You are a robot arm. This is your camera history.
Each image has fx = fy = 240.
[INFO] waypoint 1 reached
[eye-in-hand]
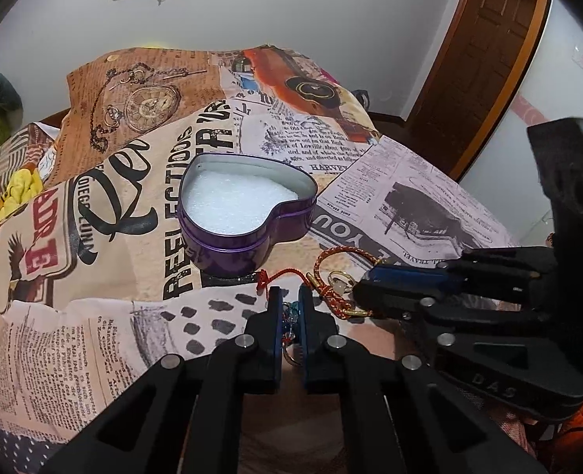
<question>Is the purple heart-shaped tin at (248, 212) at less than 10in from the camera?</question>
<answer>Yes.</answer>
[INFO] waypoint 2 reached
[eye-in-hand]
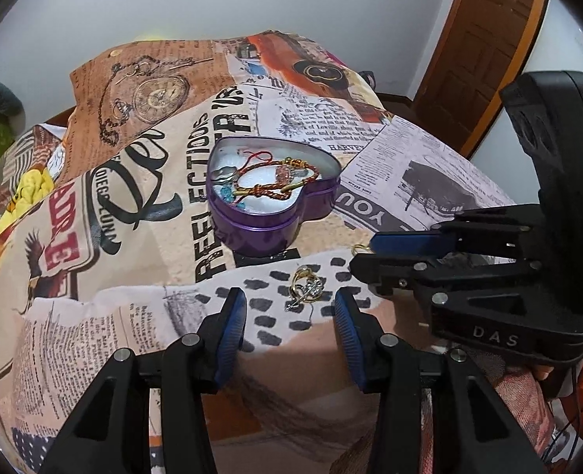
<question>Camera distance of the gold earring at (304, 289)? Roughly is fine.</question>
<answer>Roughly 5in.</answer>
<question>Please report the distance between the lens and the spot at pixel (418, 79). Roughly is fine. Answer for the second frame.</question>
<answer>Roughly 62in.</answer>
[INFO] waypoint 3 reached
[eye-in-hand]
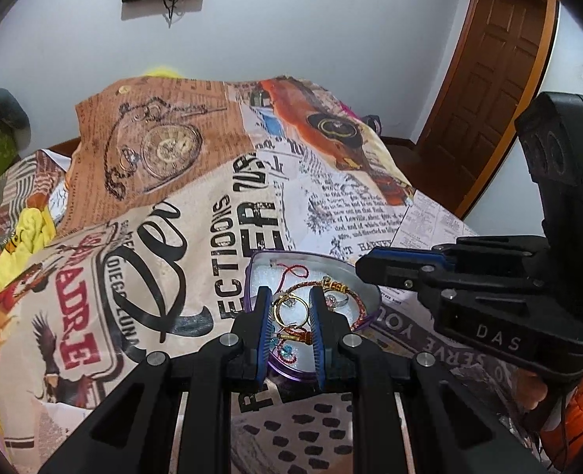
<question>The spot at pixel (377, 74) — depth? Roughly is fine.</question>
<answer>Roughly 53in.</answer>
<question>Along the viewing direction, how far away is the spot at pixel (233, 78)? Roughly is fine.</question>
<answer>Roughly 43in.</answer>
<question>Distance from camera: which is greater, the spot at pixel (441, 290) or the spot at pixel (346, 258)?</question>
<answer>The spot at pixel (346, 258).</answer>
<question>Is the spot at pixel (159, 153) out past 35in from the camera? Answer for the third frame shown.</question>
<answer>No.</answer>
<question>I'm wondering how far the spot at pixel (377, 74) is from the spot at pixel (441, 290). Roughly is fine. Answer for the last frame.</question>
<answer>Roughly 71in.</answer>
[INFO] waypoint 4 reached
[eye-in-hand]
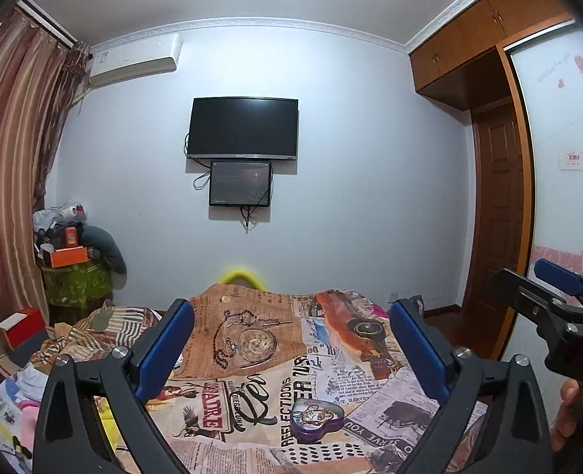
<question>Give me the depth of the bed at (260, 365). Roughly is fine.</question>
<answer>Roughly 25in.</answer>
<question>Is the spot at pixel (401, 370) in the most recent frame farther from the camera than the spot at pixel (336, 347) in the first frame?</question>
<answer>Yes.</answer>
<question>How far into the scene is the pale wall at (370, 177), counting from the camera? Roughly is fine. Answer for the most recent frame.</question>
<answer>Roughly 66in.</answer>
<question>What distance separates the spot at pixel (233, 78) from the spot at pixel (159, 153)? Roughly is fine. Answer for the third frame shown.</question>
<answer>Roughly 39in.</answer>
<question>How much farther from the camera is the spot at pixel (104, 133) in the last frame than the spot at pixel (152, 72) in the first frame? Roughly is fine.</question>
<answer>37in.</answer>
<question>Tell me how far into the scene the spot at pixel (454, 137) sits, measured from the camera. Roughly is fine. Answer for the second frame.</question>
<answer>Roughly 59in.</answer>
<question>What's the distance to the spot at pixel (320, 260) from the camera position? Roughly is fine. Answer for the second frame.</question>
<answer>Roughly 6in.</answer>
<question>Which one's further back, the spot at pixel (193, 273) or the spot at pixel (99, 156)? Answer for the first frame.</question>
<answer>The spot at pixel (99, 156).</answer>
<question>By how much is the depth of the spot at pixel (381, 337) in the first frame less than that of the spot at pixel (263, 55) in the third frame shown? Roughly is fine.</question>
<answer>36in.</answer>
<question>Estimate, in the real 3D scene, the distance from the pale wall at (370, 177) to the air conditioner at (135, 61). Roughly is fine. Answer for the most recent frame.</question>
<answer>Roughly 80in.</answer>
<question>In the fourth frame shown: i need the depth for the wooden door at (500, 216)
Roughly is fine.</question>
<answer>Roughly 58in.</answer>
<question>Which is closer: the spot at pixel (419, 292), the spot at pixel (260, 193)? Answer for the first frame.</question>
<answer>The spot at pixel (419, 292).</answer>
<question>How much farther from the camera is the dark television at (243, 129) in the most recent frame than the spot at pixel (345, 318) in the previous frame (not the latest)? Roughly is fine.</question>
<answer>53in.</answer>
